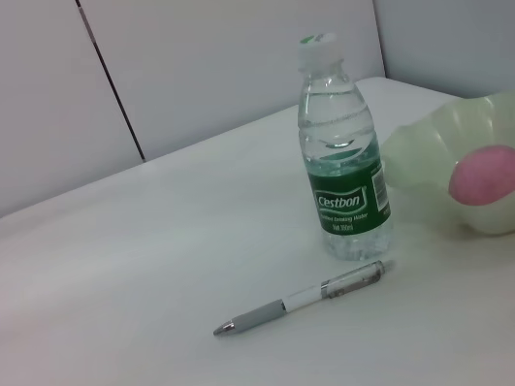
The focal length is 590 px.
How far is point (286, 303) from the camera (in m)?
0.450
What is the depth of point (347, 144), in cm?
43.9
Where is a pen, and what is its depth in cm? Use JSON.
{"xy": [370, 273], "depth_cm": 45.9}
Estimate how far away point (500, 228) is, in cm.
45.6
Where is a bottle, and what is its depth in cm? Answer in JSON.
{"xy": [339, 145], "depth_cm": 43.9}
